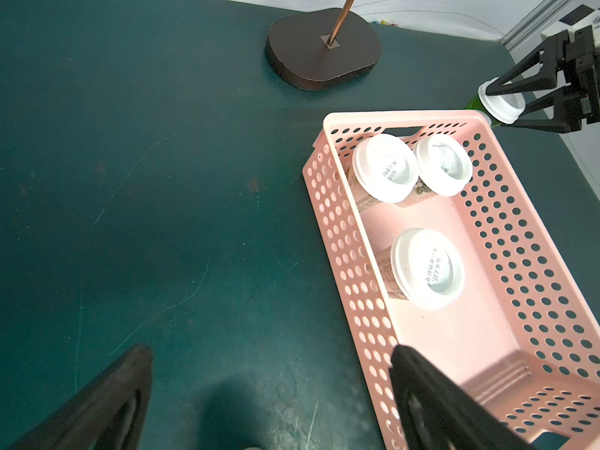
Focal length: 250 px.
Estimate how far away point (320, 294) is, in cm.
27.7
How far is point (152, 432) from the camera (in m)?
0.20
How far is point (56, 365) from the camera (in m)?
0.20
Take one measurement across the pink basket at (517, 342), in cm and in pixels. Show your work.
Physical span ≈ 25.3 cm
Edges: (347, 318), (558, 253)
Apparent span = √((558 - 347)² + (318 - 253)²) = 221 px
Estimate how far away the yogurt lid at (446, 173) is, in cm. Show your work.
Physical span ≈ 6.8 cm
Edges: (438, 134), (451, 196)
Apparent span = √((451 - 438)² + (196 - 134)²) = 63 px
Distance = focal length · physical span / apparent span = 250 · 6.8 / 63 = 27.0 cm
